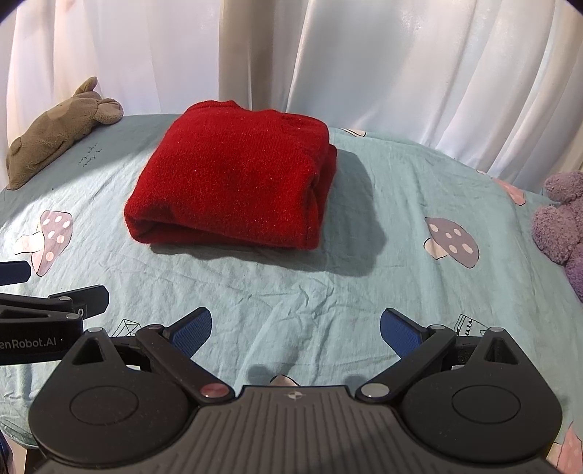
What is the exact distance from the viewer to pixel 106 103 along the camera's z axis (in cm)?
49.6

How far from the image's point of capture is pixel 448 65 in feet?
1.249

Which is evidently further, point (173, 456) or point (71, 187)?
point (71, 187)

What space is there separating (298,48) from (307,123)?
7.85 inches

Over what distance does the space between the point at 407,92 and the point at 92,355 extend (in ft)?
1.990

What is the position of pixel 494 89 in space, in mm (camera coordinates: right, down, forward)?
(412, -331, 377)

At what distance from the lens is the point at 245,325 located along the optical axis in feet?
0.807

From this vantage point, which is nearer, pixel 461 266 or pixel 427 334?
pixel 427 334

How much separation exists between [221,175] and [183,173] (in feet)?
0.136

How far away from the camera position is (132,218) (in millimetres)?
251

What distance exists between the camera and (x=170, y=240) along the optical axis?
282 millimetres

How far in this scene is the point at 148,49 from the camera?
422 millimetres

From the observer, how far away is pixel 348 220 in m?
0.350

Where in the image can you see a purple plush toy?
[561, 226]

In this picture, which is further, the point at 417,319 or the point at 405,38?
the point at 405,38

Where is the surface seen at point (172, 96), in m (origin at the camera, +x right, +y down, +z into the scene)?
(-0.295, -0.362, 0.524)

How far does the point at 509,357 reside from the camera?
63 mm

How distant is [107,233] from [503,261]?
0.584m
